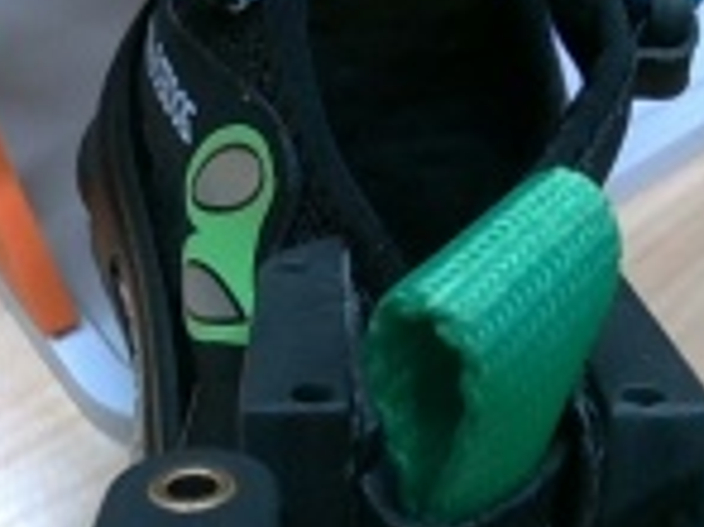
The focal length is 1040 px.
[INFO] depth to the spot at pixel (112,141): 158 mm
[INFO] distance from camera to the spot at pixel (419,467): 82 mm
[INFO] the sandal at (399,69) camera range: 163 mm
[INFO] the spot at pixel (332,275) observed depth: 105 mm
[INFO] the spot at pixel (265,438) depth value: 82 mm
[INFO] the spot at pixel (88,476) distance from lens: 193 mm
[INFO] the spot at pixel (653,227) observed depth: 243 mm
